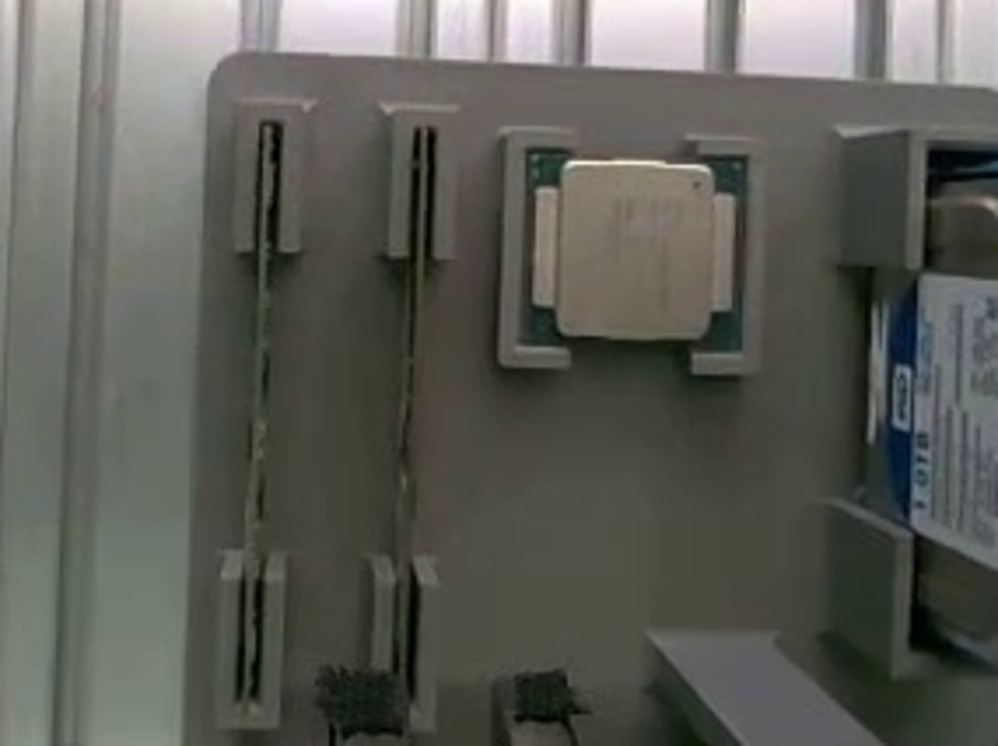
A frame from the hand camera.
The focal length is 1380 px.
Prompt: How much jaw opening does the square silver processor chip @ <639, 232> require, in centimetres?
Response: about 3.9 cm

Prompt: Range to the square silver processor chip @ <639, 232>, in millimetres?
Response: about 334 mm

